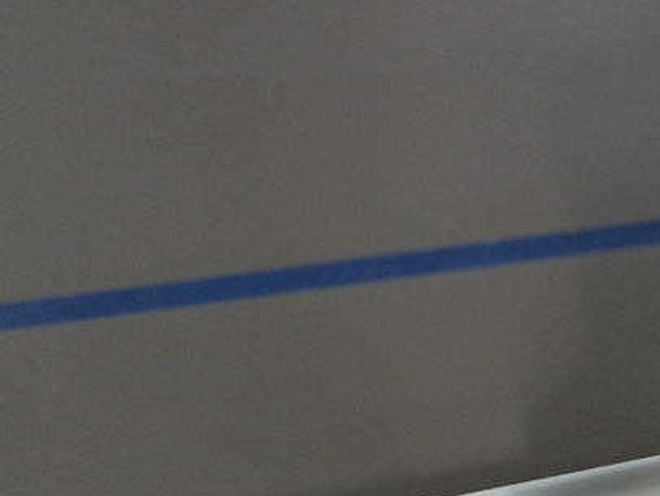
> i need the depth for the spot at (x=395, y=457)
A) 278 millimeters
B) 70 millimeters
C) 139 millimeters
A
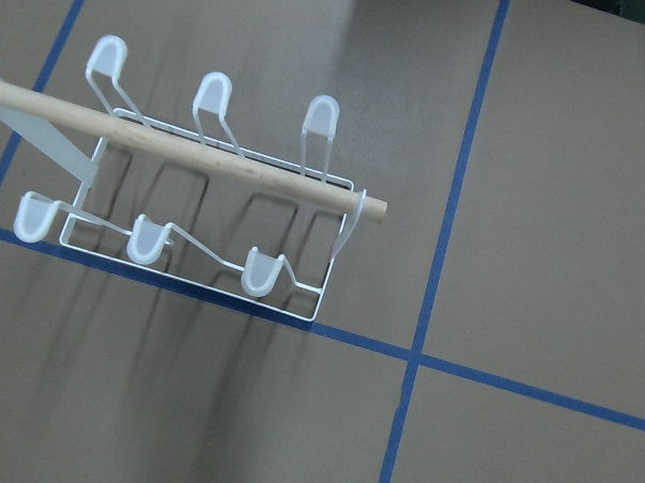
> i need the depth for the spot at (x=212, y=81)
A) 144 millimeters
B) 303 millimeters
B
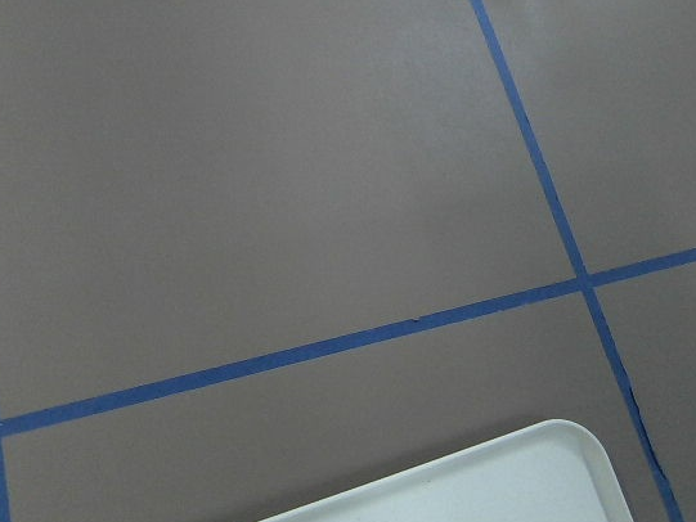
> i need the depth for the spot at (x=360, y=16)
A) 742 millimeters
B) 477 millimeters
B
